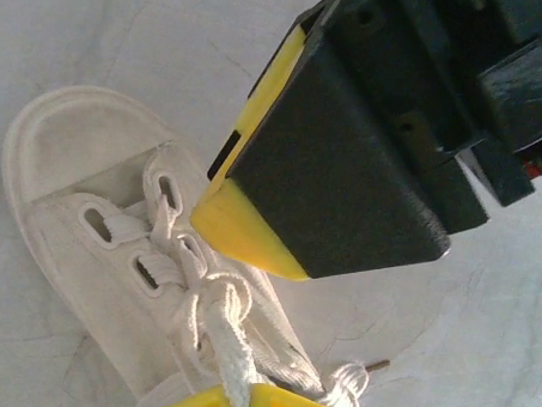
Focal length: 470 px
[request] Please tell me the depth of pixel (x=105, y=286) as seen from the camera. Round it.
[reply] 0.20 meters or so.
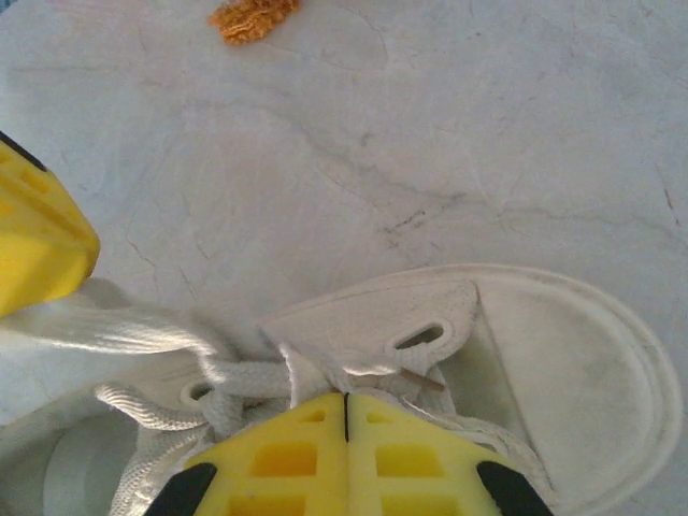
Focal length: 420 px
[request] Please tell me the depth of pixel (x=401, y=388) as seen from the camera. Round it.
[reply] 0.13 meters or so.
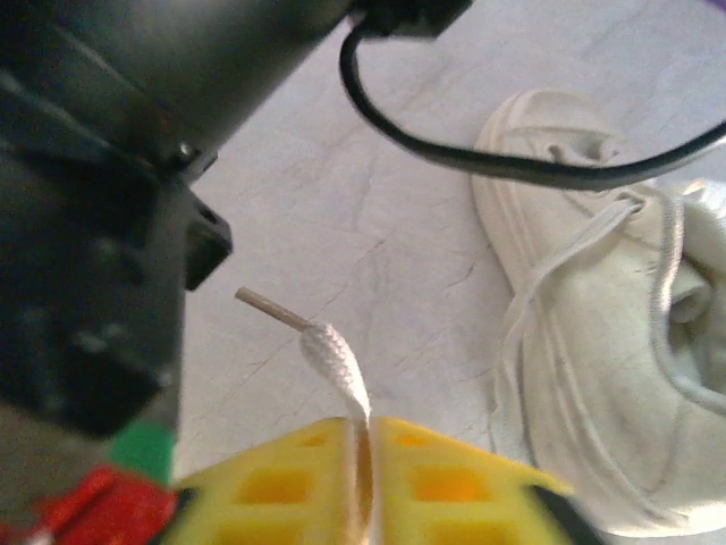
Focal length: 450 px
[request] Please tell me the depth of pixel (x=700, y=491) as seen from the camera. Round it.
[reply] 0.15 meters or so.
